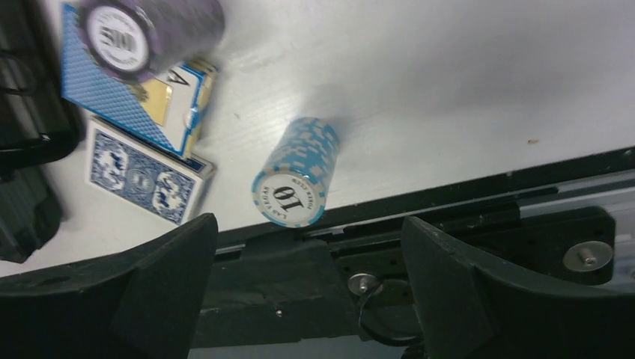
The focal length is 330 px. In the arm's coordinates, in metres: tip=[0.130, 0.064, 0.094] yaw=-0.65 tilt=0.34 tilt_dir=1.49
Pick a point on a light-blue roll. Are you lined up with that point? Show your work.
Light-blue roll: pixel (296, 176)
Going straight down, the gripper lands at: (317, 190)
Error right in the image: about -0.011 m
Error up in the image: about 0.008 m
Image right, in the arm's axes = (cos(yaw), sin(yaw)) = (cos(-0.65), sin(-0.65)) = (0.796, -0.605)
Image up, in the arm's axes = (-sin(yaw), cos(yaw)) = (0.605, 0.796)
Move = error right * image right + error up * image up = -0.011 * (0.796, -0.605) + 0.008 * (0.605, 0.796) = (-0.004, 0.013) m
New position = tip + move = (0.130, 0.064) + (-0.004, 0.013) = (0.126, 0.077) m
Distance to move = sqrt((-0.004)^2 + 0.013^2) = 0.014 m
Lined up (within 0.02 m)? 0.014 < 0.02, so yes
